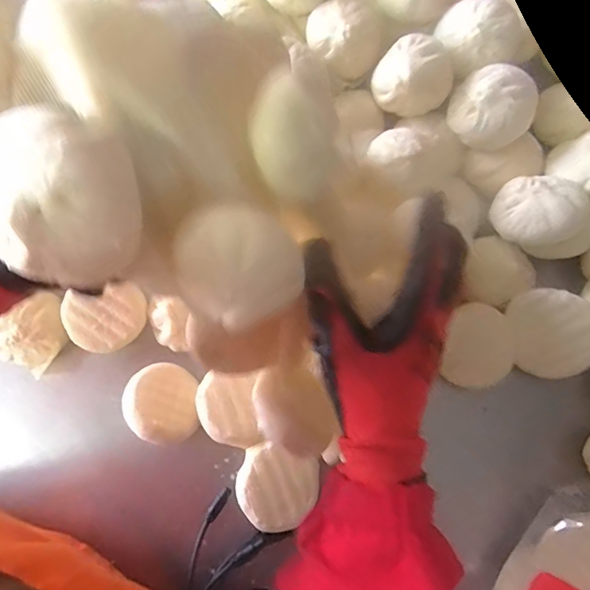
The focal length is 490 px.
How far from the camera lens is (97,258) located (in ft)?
0.774

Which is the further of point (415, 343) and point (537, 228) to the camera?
point (537, 228)

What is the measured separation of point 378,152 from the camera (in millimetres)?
466

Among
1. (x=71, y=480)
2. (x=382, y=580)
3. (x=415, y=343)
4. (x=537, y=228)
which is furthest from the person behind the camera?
(x=71, y=480)

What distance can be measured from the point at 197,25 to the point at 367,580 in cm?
29.5

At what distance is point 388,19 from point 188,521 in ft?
1.826

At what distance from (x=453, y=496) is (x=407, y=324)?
0.274 metres

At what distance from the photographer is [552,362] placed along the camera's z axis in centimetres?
45.9

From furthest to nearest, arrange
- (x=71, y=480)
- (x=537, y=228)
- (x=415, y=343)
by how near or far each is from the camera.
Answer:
1. (x=71, y=480)
2. (x=537, y=228)
3. (x=415, y=343)

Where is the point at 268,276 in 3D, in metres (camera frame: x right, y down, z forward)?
(-0.014, -0.010, 0.260)

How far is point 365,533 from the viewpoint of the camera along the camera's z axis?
0.853 ft

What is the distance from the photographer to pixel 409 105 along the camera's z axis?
49.8cm

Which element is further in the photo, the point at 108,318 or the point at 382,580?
the point at 108,318

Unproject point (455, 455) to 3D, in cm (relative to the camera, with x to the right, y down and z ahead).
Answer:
(15.9, 15.9, 48.5)

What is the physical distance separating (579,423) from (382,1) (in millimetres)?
472

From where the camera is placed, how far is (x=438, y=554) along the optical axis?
0.852 feet

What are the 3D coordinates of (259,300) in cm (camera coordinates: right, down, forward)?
(-1.9, 0.3, 26.7)

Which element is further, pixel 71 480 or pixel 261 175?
pixel 71 480

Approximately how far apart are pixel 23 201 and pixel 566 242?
445 millimetres

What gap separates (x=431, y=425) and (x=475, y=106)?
1.043 ft

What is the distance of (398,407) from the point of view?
27.6 centimetres

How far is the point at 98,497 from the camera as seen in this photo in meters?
0.490

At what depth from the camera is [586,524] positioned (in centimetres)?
38.9
